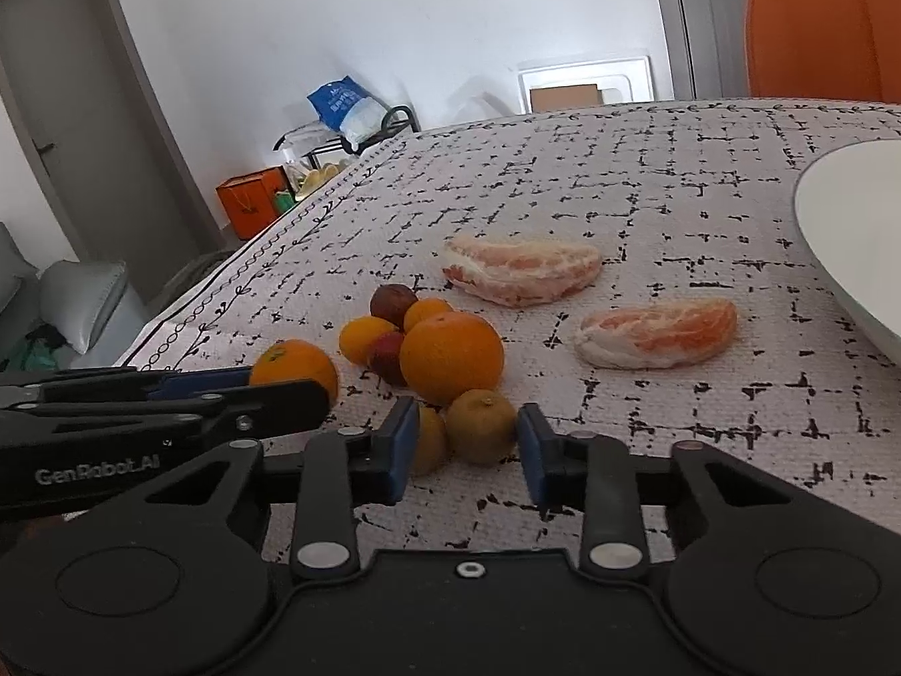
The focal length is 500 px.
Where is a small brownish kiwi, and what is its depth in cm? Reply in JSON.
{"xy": [480, 427], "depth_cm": 16.1}
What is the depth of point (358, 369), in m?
0.237
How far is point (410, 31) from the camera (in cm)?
166.4
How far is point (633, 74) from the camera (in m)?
1.450
